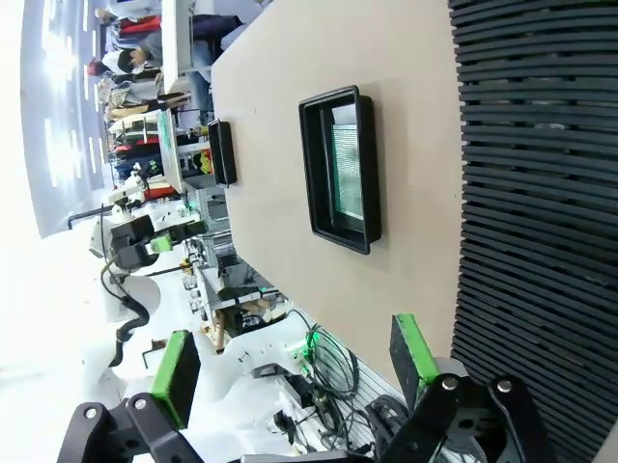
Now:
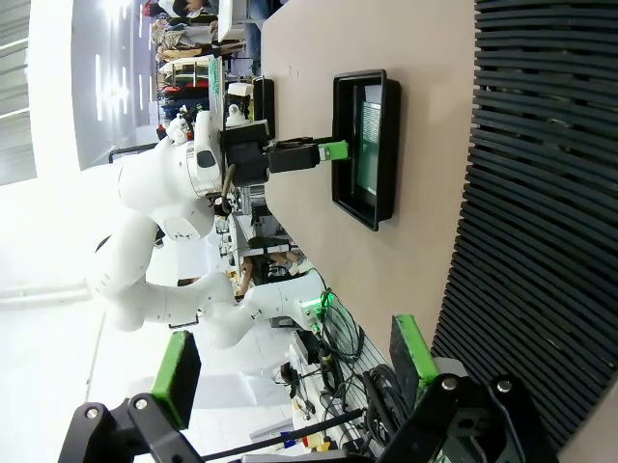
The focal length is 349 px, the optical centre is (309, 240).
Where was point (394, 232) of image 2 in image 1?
[386, 255]
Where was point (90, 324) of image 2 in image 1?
[70, 396]
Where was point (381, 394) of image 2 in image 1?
[387, 424]
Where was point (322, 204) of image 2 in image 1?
[299, 239]
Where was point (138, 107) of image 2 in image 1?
[91, 170]
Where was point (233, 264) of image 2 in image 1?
[206, 319]
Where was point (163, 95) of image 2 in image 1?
[115, 156]
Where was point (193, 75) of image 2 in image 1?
[143, 132]
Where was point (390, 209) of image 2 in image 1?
[378, 230]
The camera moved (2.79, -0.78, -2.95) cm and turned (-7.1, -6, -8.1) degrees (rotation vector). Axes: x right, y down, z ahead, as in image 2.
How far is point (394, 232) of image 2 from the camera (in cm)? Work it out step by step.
Same point in image 1: (386, 255)
Lens distortion: small
Corrected for the turn = (386, 255) rotated by (7.1, 6, 8.1) degrees = (425, 225)
Shift in x = 425 − 394 = 31 px
Pixels from centre = 425 − 309 = 116 px
Depth = (focal length × move right − pixels from centre × move ahead) ÷ shift = (349 × 2.79 − 116 × (-2.95)) ÷ 31 = (973.71 − (-342.2)) ÷ 31 = 1315.91 ÷ 31 = 42.4 cm
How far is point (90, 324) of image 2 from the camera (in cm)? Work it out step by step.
Same point in image 1: (70, 396)
Lens distortion: too large to triangulate
Estimated depth ≈ 357.1 cm
